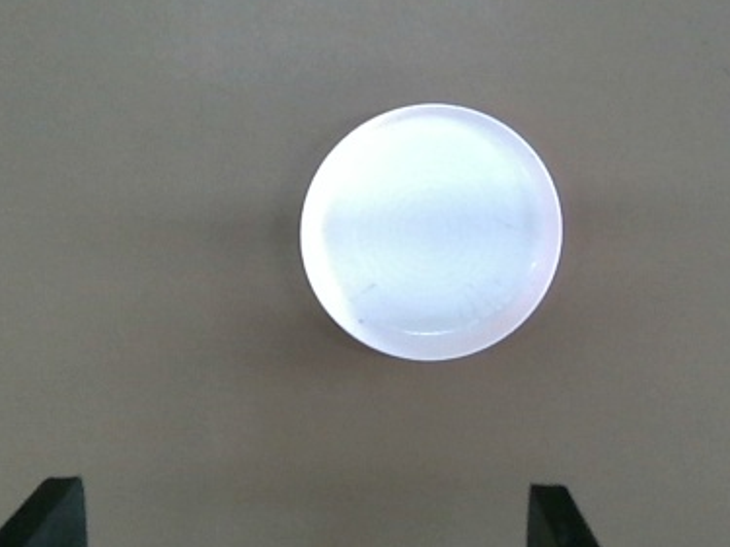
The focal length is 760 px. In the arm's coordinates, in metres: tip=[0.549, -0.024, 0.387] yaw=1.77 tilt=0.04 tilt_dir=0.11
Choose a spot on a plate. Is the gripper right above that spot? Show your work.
Plate: at (433, 234)
Going straight down, the gripper lands at: (344, 225)
Gap right in the picture ≈ 0.064 m
Gap up in the picture ≈ -0.007 m
Picture right, in the arm's axes = (cos(yaw), sin(yaw)) = (cos(1.77), sin(1.77)) = (-0.198, 0.980)
Picture up, in the arm's axes = (-sin(yaw), cos(yaw)) = (-0.980, -0.198)
Move = gap right × picture right + gap up × picture up = 0.064 × (-0.198, 0.980) + (-0.007) × (-0.980, -0.198) = (-0.006, 0.064) m
Target = tip + move = (0.549, -0.024) + (-0.006, 0.064) = (0.543, 0.040) m
Distance to move = √((-0.006)² + 0.064²) = 0.064 m
Lined up (within 0.02 m)? 0.064 ≥ 0.02, so no
